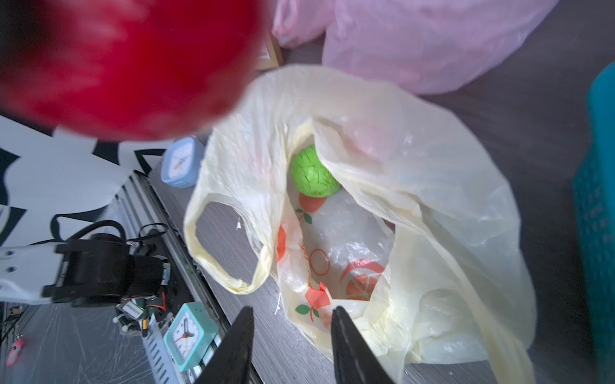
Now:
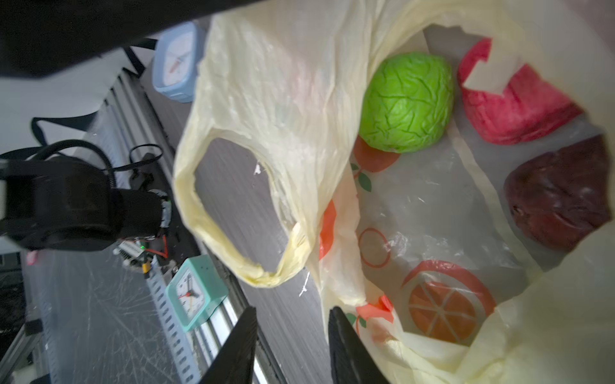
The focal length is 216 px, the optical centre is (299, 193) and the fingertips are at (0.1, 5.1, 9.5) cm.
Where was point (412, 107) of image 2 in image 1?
[317, 170]
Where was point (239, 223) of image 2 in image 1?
[226, 265]
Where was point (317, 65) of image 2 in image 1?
[262, 156]
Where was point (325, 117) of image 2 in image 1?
[268, 179]
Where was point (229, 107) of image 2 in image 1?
[218, 181]
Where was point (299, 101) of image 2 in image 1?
[255, 173]
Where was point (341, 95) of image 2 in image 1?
[275, 168]
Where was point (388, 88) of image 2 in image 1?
[304, 163]
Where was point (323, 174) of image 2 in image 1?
[270, 209]
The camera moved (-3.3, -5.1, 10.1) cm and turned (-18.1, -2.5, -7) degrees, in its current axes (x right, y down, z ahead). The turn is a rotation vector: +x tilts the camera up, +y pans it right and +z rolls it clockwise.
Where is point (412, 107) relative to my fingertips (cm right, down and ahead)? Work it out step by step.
Same point in image 1: (317, 170)
Lens distortion: small
With the camera's turn undone = (317, 170) rotated by (18.1, 2.5, 7) degrees = (336, 99)
Shift in x = 336 - 412 = -76 px
Pixels from centre = 336 - 299 = 37 px
Depth = (focal length * move right - pixels from centre * move ahead) / shift = (216 * (-3.3) - 37 * 10.1) / (-76) = (-712.8 - 373.7) / (-76) = -1086.5 / (-76) = 14.3 cm
Right of the camera: about 7.6 cm
Down from the camera: about -5.3 cm
From the fingertips = (right, down, depth) - fingertips = (7.6, -5.3, 14.3) - (0.1, 5.1, 9.5) = (7.5, -10.4, 4.8) cm
Would the fingertips close on that exact spot? no
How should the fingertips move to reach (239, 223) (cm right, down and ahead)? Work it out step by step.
Same point in image 1: (226, 265)
Lens distortion: small, but non-square pixels can throw off triangulation
Estimated depth: about 27.2 cm
Right of the camera: about -7.5 cm
Down from the camera: about 3.5 cm
From the fingertips = (right, down, depth) - fingertips = (-7.5, 3.5, 27.2) - (0.1, 5.1, 9.5) = (-7.6, -1.6, 17.7) cm
Would the fingertips close on that exact spot? no
